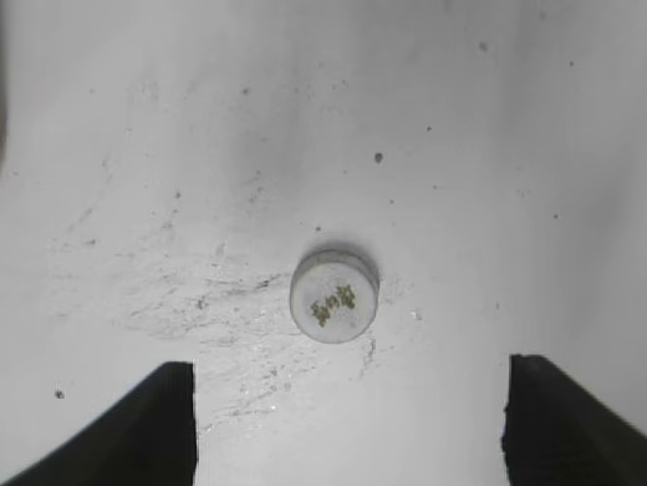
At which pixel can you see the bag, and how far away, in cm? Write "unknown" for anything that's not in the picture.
unknown
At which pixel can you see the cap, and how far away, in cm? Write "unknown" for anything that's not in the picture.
(x=332, y=294), 19.7 centimeters
